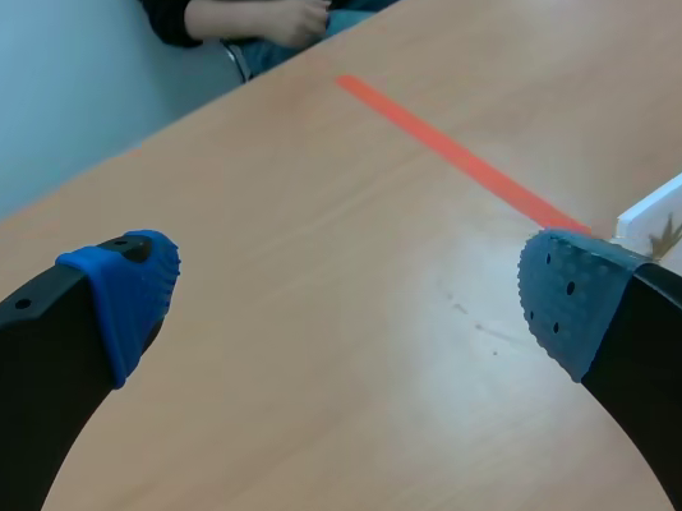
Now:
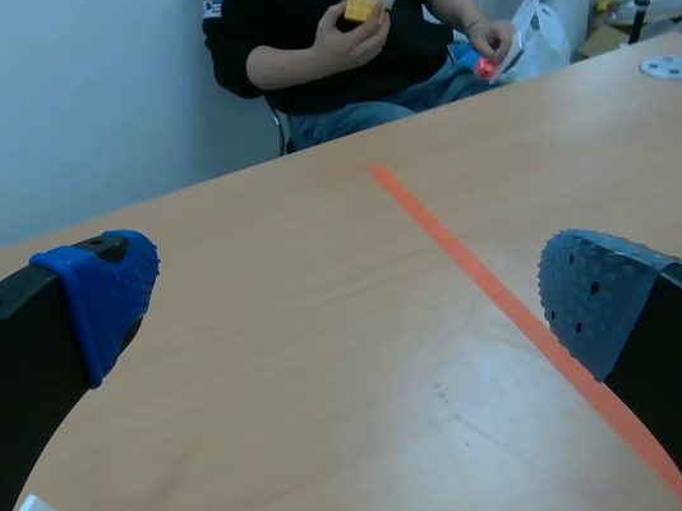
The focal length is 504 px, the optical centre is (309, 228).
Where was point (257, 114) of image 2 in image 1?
[208, 51]
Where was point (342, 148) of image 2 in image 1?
[303, 64]
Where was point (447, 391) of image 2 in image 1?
[461, 299]
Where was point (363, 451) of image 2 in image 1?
[380, 380]
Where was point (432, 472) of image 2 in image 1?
[458, 387]
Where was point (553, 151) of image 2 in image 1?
[533, 22]
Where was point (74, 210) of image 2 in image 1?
[35, 188]
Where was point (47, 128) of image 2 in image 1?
out of view
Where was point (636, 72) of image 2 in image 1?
out of view
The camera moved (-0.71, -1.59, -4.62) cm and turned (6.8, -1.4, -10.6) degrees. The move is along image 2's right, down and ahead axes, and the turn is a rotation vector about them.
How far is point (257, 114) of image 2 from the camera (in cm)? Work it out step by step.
In image 1: (208, 51)
Lens distortion: small
Without the rotation = (208, 51) rotated by (-6.8, 1.4, 10.6) degrees = (252, 102)
Shift in y = 102 - 114 = -12 px
Pixels from centre = 102 - 228 = -126 px
Depth = (focal length * move down - pixels from centre * move ahead) / shift = (504 * (-1.59) - (-126) * (-4.62)) / (-12) = (-801.36 - 582.12) / (-12) = -1383.48 / (-12) = 115.3 cm
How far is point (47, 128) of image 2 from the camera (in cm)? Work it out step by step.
In image 1: out of view, so can't triangulate
Estimated depth ~ 87.1 cm
